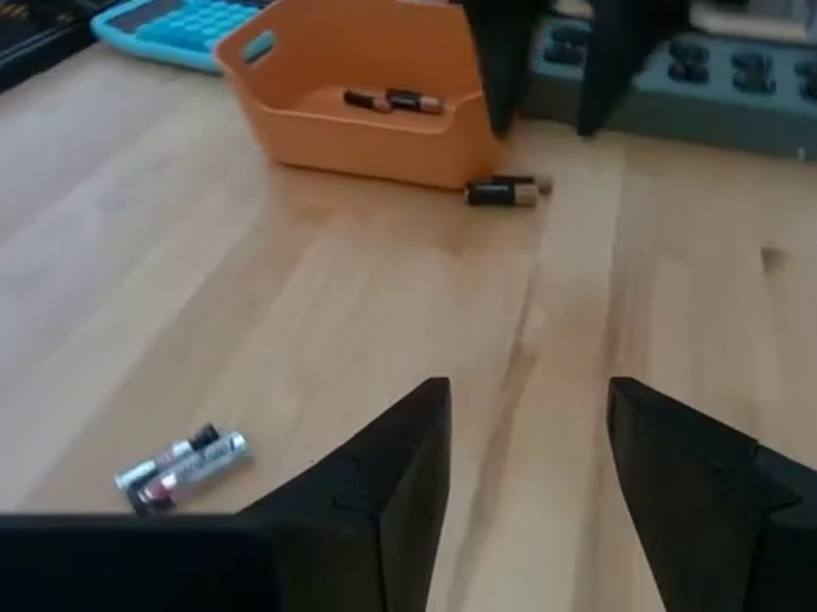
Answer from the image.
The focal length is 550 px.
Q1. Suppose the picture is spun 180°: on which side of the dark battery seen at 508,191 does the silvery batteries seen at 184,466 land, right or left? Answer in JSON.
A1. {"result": "right"}

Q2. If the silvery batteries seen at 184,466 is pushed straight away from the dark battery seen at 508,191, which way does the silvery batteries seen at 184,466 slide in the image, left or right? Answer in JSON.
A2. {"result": "left"}

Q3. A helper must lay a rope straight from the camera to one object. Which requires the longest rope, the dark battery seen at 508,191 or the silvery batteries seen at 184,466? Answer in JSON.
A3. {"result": "the dark battery"}

